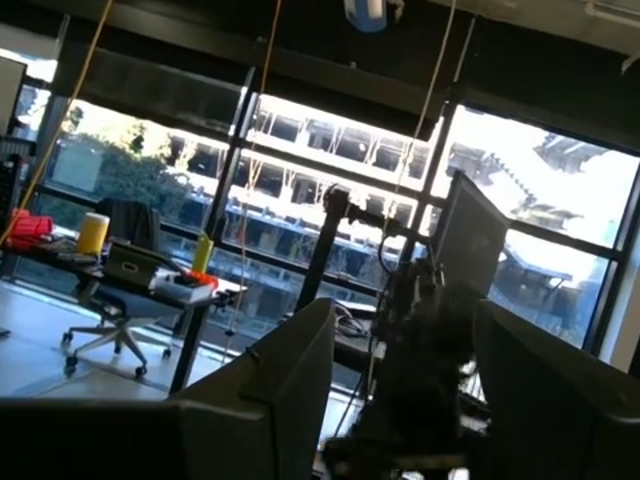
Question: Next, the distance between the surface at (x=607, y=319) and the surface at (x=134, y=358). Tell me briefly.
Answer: The estimated distance from the surface at (x=134, y=358) to the surface at (x=607, y=319) is 11.9 feet.

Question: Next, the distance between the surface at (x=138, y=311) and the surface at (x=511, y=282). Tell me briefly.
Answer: The estimated distance from the surface at (x=511, y=282) to the surface at (x=138, y=311) is 9.4 feet.

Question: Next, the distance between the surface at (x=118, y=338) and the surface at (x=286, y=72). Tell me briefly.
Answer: The estimated distance from the surface at (x=286, y=72) to the surface at (x=118, y=338) is 7.8 feet.

